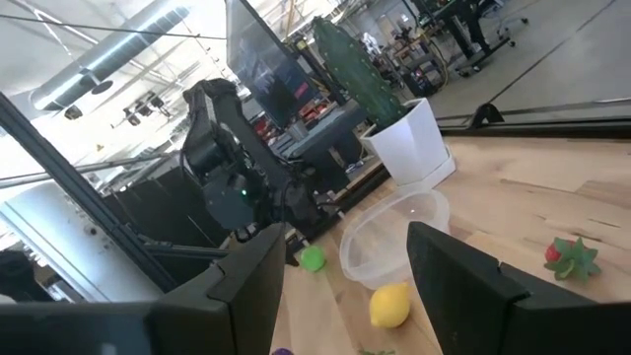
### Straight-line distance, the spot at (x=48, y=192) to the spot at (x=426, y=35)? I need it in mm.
Around 5486 mm.

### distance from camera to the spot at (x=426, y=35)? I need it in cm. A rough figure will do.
Estimated at 490 cm.

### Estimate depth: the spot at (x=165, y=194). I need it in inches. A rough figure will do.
About 200 in from the camera.

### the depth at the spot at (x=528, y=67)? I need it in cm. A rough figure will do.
Maybe 343 cm.

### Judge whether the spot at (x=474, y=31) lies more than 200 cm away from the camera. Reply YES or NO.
YES

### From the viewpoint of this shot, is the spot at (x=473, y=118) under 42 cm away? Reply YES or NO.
NO

